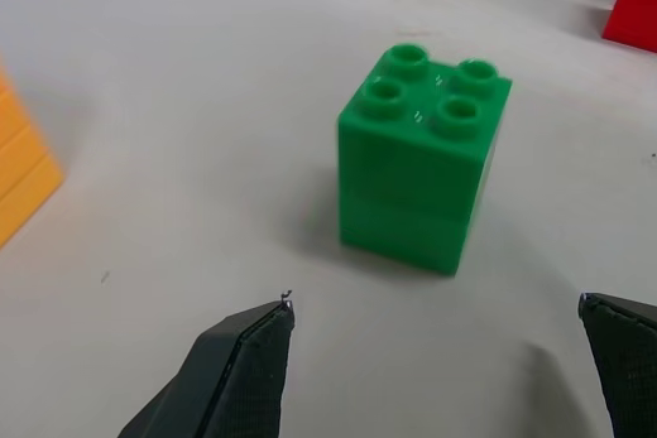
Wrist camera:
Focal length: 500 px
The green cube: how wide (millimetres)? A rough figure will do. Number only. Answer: 31
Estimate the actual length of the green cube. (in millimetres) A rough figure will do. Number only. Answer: 46
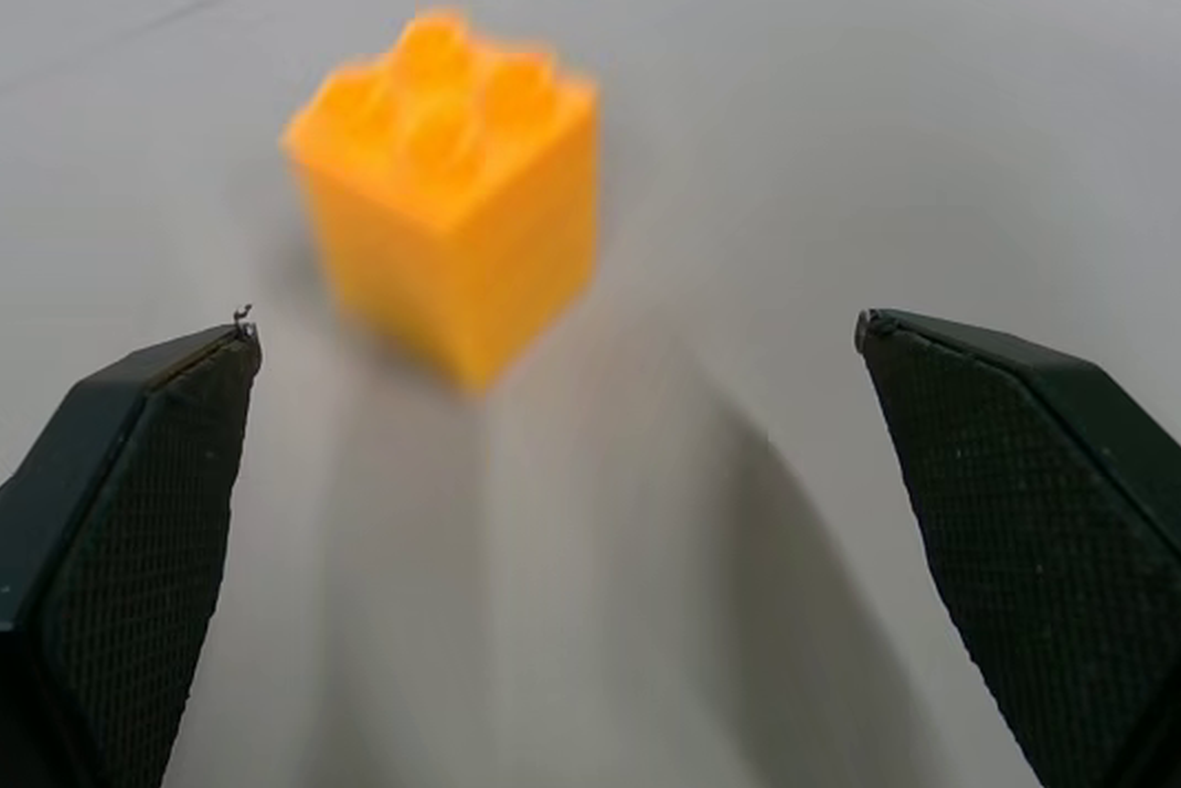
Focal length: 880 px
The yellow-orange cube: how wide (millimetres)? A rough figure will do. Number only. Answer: 50
